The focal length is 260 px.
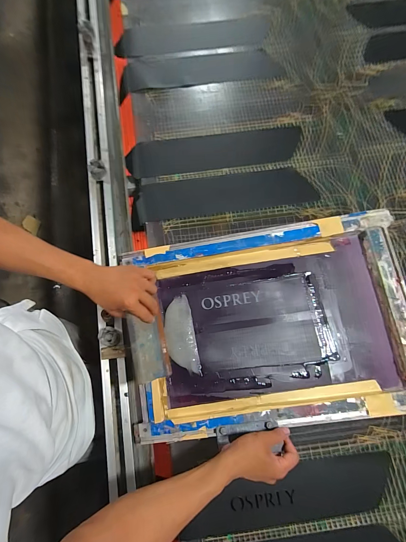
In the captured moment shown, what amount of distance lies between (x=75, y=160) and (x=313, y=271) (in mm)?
1556

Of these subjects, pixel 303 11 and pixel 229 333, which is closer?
pixel 229 333

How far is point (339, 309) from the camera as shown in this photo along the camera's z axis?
0.555m

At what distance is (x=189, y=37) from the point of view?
87.4 centimetres

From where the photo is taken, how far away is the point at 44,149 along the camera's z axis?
65.49 inches

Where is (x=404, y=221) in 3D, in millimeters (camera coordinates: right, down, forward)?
(482, -103, 701)

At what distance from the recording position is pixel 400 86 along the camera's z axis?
2.776 feet

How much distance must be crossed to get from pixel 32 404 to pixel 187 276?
37.6cm

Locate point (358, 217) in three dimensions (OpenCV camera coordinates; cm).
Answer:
(32.3, -9.9, 60.4)

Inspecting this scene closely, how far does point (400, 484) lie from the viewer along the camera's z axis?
48.0cm

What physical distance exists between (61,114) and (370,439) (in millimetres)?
2173

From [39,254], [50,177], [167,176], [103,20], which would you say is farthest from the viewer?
[50,177]

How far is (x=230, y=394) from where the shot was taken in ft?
1.628

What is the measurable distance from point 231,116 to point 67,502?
3.273ft

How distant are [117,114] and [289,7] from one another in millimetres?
658

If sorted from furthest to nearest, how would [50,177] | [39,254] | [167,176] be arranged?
[50,177] > [167,176] > [39,254]

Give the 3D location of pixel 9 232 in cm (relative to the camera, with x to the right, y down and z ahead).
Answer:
(-27.4, -4.8, 35.4)

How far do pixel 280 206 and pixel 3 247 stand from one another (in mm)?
588

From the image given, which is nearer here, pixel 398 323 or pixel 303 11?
pixel 398 323

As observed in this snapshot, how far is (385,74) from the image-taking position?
87.0cm

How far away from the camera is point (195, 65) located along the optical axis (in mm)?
839

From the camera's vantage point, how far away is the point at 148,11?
2.953ft

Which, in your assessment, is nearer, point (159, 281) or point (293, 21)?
point (159, 281)
